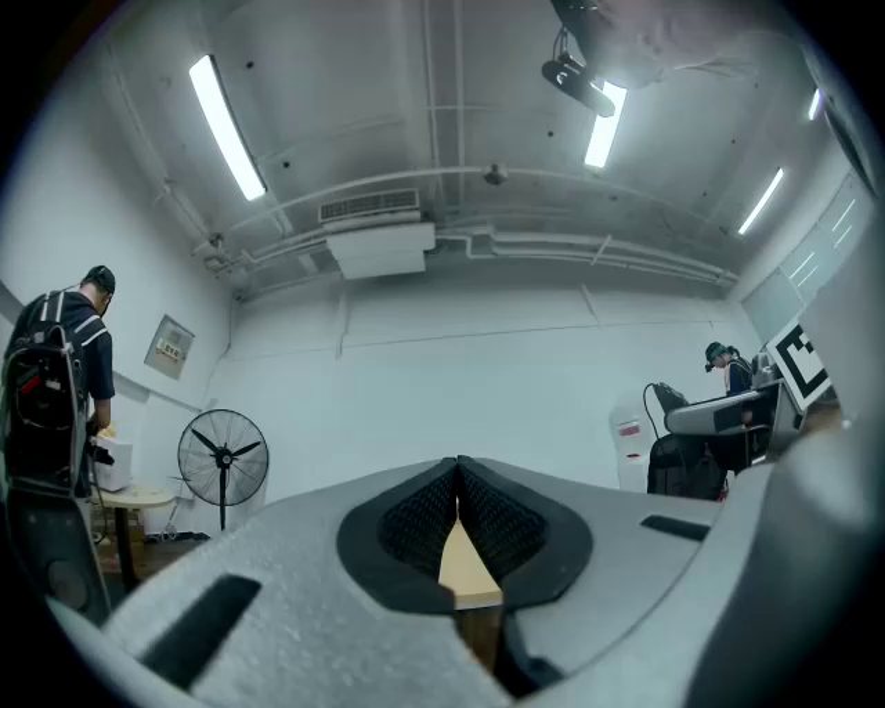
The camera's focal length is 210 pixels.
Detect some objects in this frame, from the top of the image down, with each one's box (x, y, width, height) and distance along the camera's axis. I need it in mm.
- white air conditioner: [318, 188, 101, 37], 1428 mm
- white air conditioner: [326, 224, 110, 55], 1755 mm

